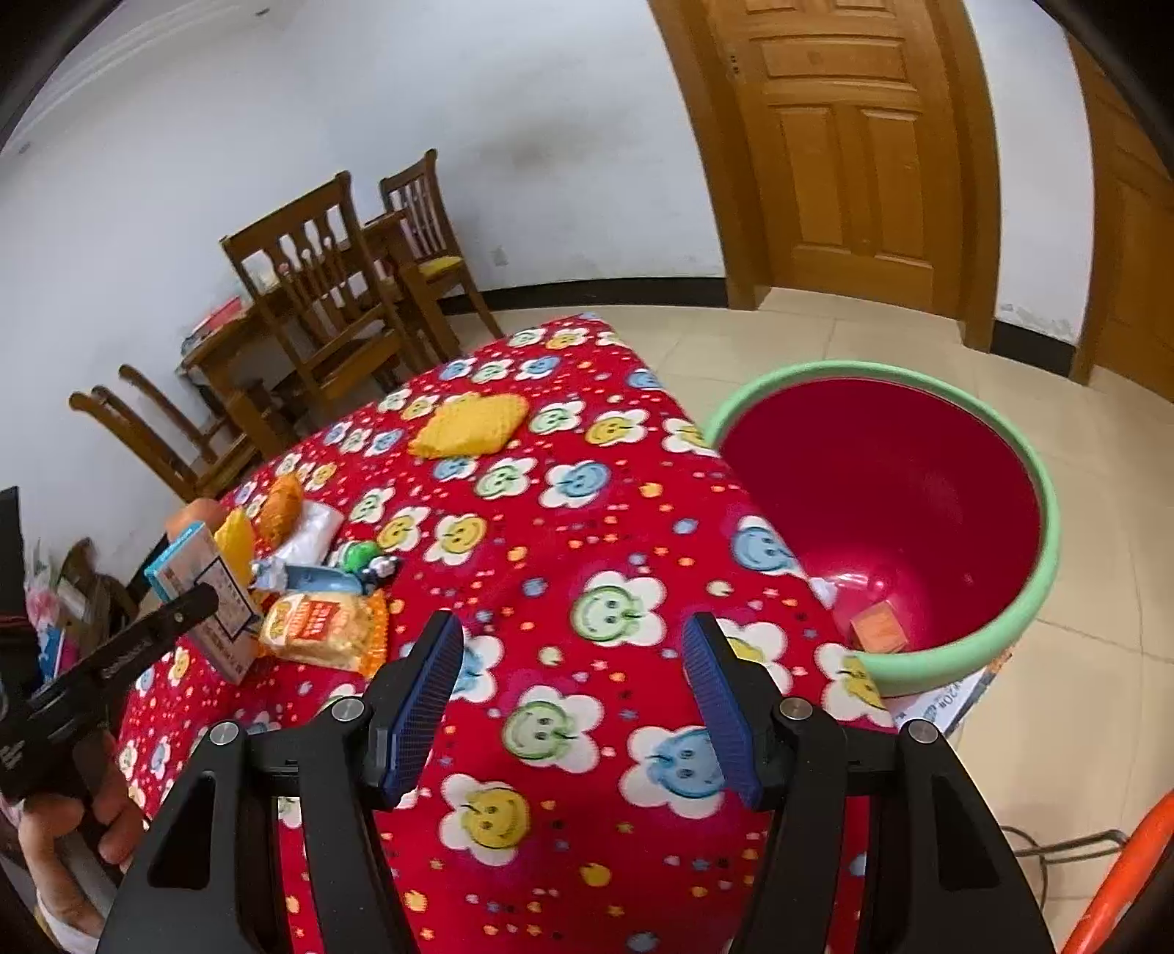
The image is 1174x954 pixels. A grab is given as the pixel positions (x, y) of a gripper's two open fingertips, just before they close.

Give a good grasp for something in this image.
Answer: [[472, 470], [528, 393]]

